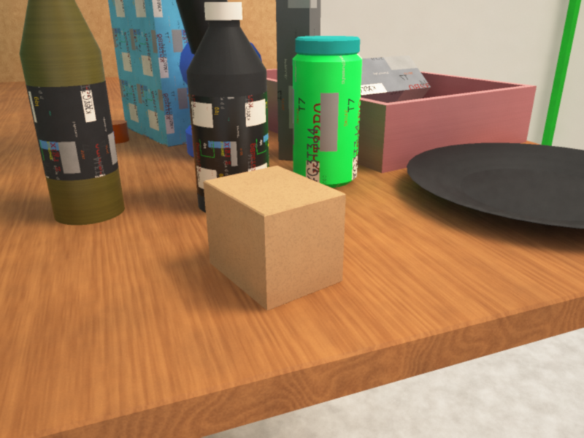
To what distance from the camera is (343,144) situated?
18.91 inches

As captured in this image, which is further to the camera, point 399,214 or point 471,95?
point 471,95

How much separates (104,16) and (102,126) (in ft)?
3.592

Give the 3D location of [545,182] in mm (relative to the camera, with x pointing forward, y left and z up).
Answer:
(500, -260, 38)

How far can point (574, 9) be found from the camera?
2331 mm

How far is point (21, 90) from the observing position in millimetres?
1150

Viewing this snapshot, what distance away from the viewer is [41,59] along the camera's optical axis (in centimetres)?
36.4

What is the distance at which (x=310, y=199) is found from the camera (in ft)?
0.958

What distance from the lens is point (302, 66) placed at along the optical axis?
458 millimetres

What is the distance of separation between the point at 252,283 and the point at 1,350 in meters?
0.141

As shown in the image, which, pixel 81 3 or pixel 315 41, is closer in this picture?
pixel 315 41

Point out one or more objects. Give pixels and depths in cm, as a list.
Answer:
- bottle [227, 100]: 39.3 cm
- jar [326, 108]: 46.3 cm

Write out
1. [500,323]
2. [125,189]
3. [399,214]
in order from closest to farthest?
[500,323], [399,214], [125,189]

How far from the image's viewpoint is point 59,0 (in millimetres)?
365

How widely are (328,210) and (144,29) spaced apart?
1.499ft

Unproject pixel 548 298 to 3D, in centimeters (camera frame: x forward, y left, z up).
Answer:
(30.5, -16.0, -5.0)

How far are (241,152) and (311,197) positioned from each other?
0.135 metres

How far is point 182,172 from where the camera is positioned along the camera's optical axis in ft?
1.811
